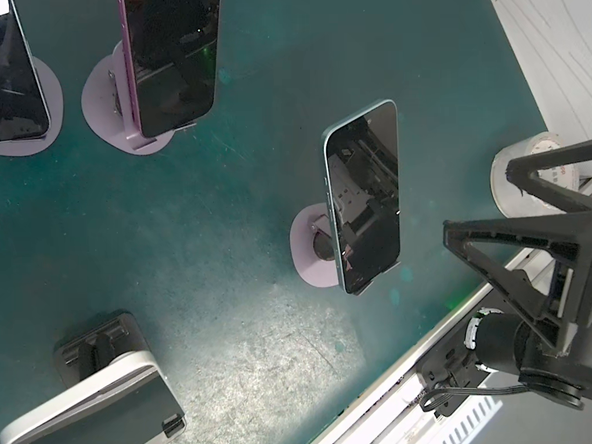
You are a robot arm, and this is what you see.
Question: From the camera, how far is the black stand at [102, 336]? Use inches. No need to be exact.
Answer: 12 in

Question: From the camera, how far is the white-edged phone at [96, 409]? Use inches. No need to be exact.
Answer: 7 in

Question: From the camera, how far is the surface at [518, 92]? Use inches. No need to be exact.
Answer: 22 in

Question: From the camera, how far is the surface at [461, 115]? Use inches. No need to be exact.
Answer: 20 in

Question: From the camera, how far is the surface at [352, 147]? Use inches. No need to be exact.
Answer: 11 in

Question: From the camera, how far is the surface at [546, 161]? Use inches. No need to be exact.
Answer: 11 in

